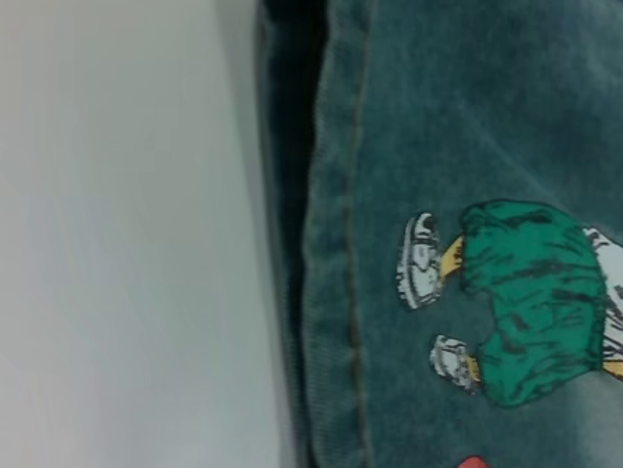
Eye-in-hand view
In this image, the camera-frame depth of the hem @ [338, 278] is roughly 0.192 m.
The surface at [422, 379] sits 0.209 m from the camera.
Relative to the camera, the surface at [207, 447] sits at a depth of 0.164 m.
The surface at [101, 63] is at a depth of 0.158 m.
